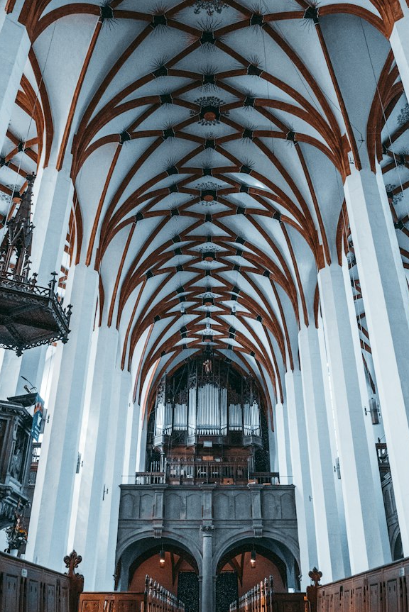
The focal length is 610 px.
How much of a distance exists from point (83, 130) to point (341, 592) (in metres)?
10.7

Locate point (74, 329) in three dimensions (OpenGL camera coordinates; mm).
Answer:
(-3156, -542, -14826)

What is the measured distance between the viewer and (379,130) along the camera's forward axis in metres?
13.1

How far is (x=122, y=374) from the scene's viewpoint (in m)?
22.7

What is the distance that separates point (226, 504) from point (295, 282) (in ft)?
28.7

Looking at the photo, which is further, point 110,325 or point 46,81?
point 110,325

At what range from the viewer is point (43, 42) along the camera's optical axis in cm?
1281

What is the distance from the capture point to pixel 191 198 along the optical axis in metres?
20.2

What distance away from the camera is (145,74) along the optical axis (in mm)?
14689

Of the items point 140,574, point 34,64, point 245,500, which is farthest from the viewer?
point 140,574

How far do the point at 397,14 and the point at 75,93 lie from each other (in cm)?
706

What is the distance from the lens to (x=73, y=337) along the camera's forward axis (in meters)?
14.7

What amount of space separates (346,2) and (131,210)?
940 cm

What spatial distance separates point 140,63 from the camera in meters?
14.3

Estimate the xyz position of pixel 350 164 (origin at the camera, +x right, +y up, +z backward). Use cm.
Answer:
(321, 311, -1314)

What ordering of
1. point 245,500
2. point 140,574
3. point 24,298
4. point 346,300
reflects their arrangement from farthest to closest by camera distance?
point 140,574 → point 245,500 → point 346,300 → point 24,298

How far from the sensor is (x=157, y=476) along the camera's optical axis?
23803 millimetres

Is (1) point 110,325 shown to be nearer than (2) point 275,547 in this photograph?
Yes

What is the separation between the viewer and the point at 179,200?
2024cm

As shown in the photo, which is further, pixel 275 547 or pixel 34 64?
pixel 275 547

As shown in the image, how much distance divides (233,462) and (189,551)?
7046mm

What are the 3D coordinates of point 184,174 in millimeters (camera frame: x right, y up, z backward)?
(-617, 4171, -18949)

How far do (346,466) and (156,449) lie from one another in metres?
17.5
